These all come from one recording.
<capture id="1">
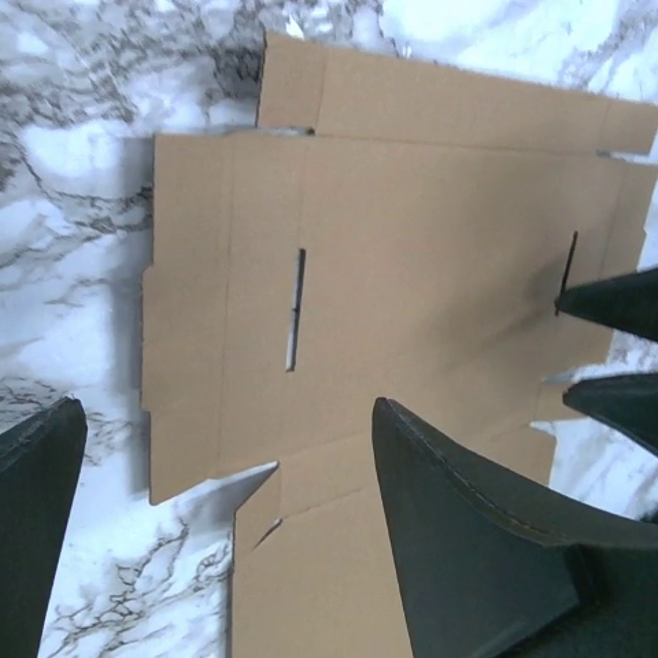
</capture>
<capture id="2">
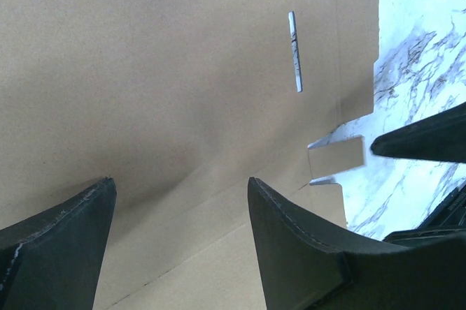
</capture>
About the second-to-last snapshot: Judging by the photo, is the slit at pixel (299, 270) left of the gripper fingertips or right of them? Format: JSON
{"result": "right"}
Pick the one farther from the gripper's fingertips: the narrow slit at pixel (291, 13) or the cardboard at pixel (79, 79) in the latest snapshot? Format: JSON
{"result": "narrow slit"}
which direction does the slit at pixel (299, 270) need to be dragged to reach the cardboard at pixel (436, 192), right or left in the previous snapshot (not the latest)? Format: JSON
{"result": "right"}
